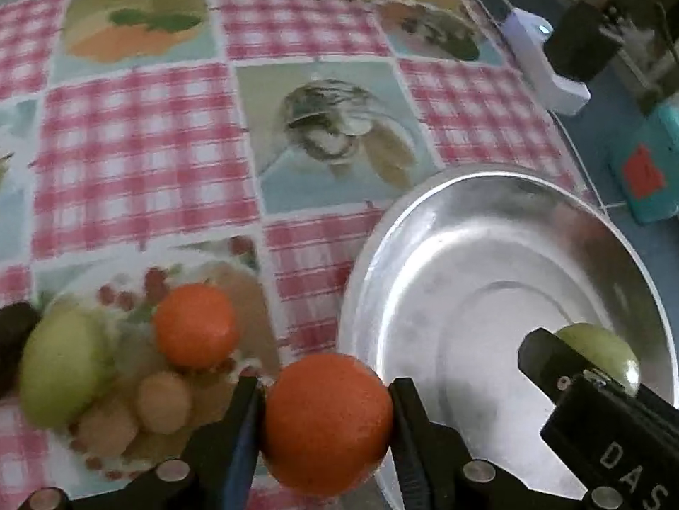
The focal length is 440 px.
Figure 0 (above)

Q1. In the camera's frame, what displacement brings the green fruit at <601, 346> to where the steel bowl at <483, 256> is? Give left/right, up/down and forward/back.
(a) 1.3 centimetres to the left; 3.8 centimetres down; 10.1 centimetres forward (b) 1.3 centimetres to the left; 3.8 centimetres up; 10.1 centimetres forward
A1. (b)

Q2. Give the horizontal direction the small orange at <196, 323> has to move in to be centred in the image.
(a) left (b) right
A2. (b)

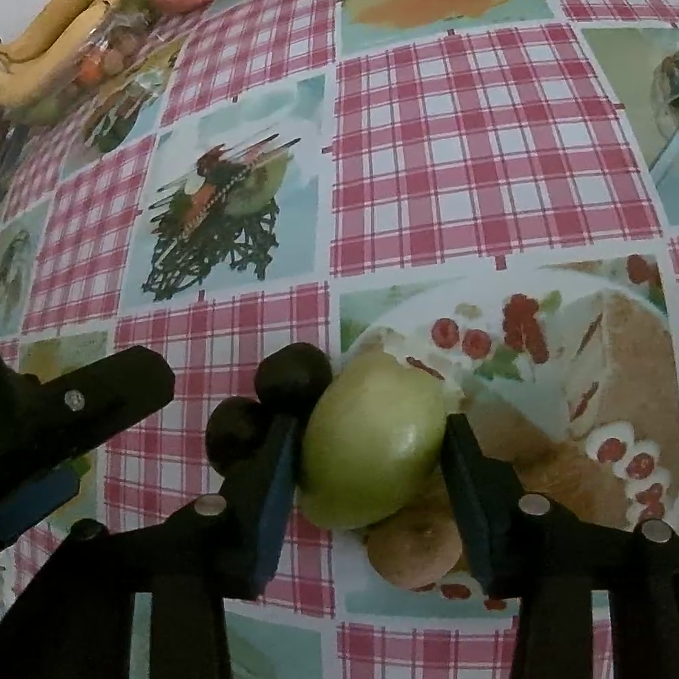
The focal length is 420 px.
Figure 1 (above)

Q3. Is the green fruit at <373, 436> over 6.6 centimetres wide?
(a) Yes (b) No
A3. (b)

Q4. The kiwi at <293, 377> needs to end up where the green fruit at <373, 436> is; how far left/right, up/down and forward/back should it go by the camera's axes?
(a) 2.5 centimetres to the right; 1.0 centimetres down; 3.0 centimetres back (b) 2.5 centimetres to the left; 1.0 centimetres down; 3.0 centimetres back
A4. (a)

